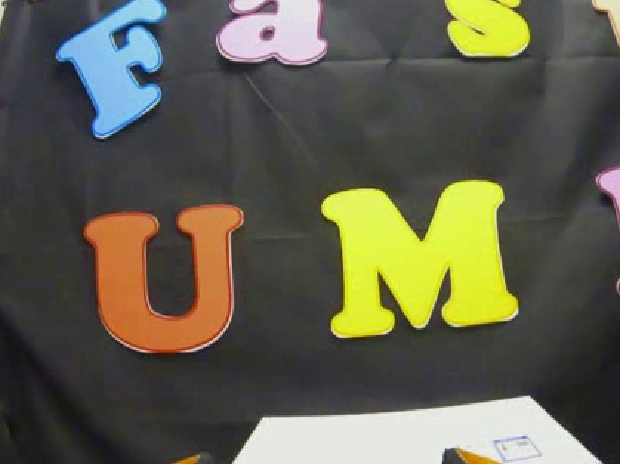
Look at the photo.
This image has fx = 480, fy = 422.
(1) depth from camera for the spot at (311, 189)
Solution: 82.4cm.
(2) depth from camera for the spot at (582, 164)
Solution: 80.0cm.
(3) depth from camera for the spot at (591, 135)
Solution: 79.8cm.
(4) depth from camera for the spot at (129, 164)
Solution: 84.0cm.
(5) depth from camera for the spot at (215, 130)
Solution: 83.8cm.
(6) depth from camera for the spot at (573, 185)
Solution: 80.4cm.
